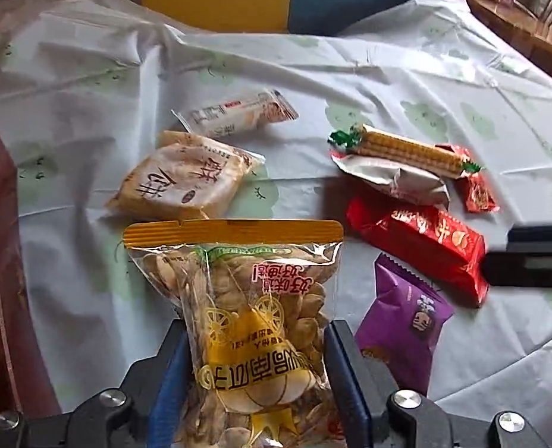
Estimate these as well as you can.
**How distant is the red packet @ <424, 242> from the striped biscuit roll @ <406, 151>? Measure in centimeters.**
6.7

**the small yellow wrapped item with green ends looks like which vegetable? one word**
corn

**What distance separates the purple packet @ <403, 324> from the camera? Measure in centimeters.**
15.1

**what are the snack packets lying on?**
They are lying on a pale, wrinkled cover with a faint green pattern.

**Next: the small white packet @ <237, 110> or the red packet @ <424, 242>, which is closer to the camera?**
red packet

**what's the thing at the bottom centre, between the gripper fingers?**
It is a clear bag of seeds with a yellow label.

